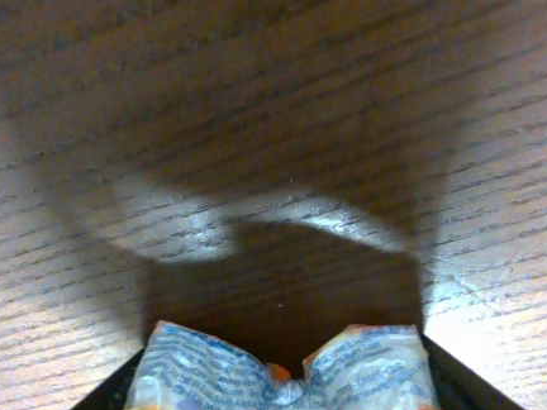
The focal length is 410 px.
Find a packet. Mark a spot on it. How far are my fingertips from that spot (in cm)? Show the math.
Where the fingertips would meet: at (274, 376), depth ~ 9.5 cm
Packet: at (218, 404), depth ~ 7.4 cm
Ahead = object depth - fingertip depth = 7.4 - 9.5 = -2.1 cm
Right of the fingertips ~ -1.0 cm
Down from the fingertips ~ -0.2 cm
Straight-line distance = sqrt(ahead**2 + right**2 + down**2) = sqrt((-2.1)**2 + (-1.0)**2 + (-0.2)**2) = 2.3 cm
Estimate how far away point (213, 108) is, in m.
0.061
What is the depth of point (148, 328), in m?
0.090
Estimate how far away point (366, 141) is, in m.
0.064
